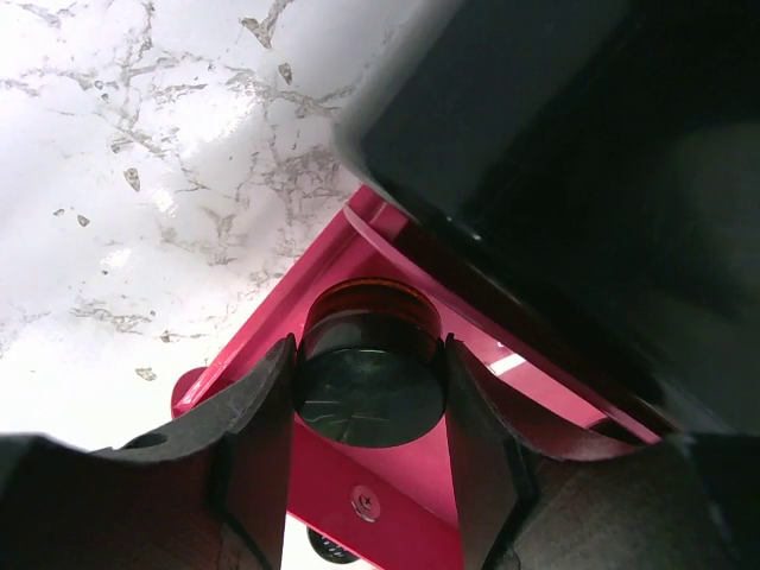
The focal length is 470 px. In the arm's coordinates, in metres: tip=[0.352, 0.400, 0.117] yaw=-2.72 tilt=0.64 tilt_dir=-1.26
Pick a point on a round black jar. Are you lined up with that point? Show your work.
Round black jar: pixel (371, 378)
Where the gripper would land if it went straight down: (371, 350)
Error right in the image ≈ -0.002 m
Error up in the image ≈ 0.001 m
Image right, in the arm's axes = (cos(yaw), sin(yaw)) = (cos(-2.72), sin(-2.72)) = (-0.912, -0.409)
Image up, in the arm's axes = (-sin(yaw), cos(yaw)) = (0.409, -0.912)
Move = error right × image right + error up × image up = -0.002 × (-0.912, -0.409) + 0.001 × (0.409, -0.912) = (0.002, 0.000) m
Target = tip + move = (0.352, 0.400) + (0.002, 0.000) = (0.354, 0.400) m
Distance to move = √(0.002² + 0.000²) = 0.002 m
Lined up (within 0.02 m)? 0.002 < 0.02, so yes
